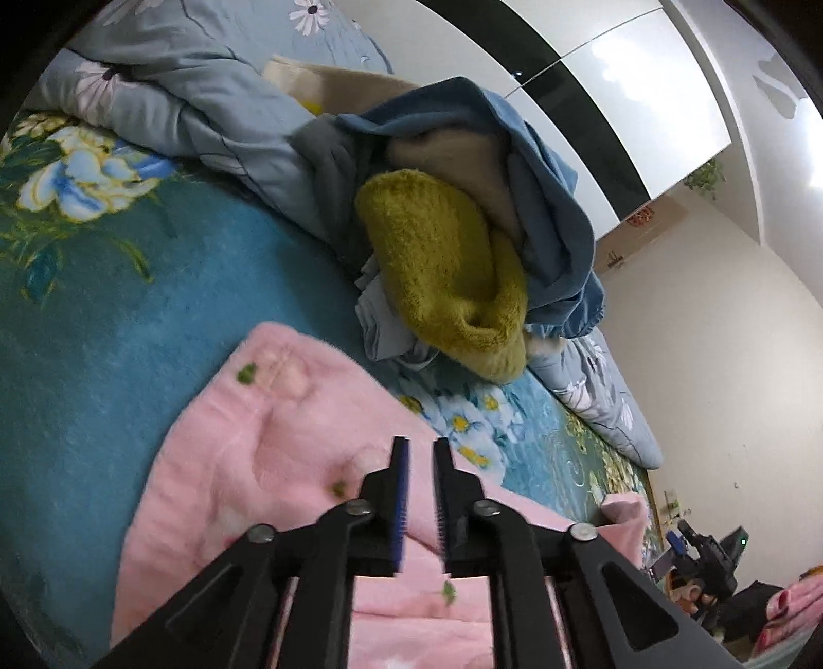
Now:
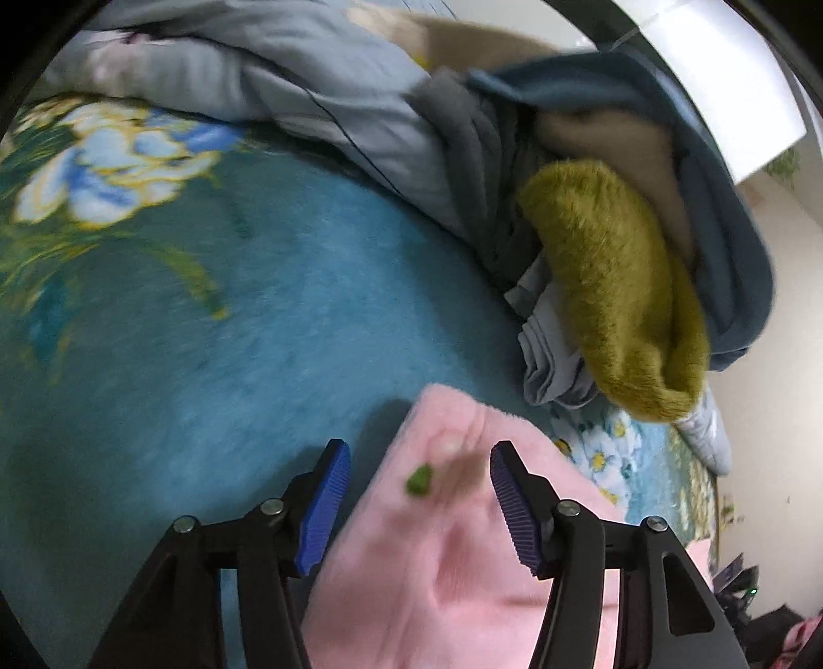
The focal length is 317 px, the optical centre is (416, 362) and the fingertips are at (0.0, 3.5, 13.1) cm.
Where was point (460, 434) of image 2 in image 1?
[277, 347]
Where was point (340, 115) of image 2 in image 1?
[241, 154]
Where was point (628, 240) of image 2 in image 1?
[430, 219]
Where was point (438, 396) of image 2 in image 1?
[268, 326]
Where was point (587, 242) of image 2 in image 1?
[392, 223]
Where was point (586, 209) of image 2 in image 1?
[395, 202]
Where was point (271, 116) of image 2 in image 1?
[196, 154]
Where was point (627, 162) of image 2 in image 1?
[453, 166]
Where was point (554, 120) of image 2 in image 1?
[397, 143]
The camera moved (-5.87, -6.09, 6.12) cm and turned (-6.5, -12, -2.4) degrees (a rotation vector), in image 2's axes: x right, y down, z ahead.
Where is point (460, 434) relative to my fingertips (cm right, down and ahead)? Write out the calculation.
Match in image 1: (277, 347)
Lens distortion: small
Without the rotation = (277, 347) rotated by (6.5, 12, 2.4) degrees = (351, 308)
Shift in y = 308 - 434 = -126 px
Pixels from centre = 308 - 362 = -54 px
Depth = (focal length * move down - pixels from centre * move ahead) / shift = (317 * (-6.09) - (-54) * 6.12) / (-126) = (-1930.53 - (-330.48)) / (-126) = -1600.05 / (-126) = 12.7 cm
Right of the camera = (x - centre x) * depth / focal length = (460 - 416) * 12.7 / 317 = 1.8 cm
Down from the camera = (y - centre y) * depth / focal length = (434 - 362) * 12.7 / 317 = 2.9 cm
Offset = (right, down, depth) - fingertips = (1.8, 2.9, 12.7) - (0.0, 3.5, 13.1) = (1.8, -0.6, -0.4) cm
If I closed now, would that point be between the fingertips? yes
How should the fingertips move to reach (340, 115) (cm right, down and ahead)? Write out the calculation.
Match in image 1: (241, 154)
Lens distortion: too large to triangulate
Depth ≈ 15.6 cm
Right of the camera ≈ -5.0 cm
Down from the camera ≈ -16.2 cm
Offset = (right, down, depth) - fingertips = (-5.0, -16.2, 15.6) - (0.0, 3.5, 13.1) = (-5.0, -19.7, 2.5) cm
If I closed now, would that point be between the fingertips? no
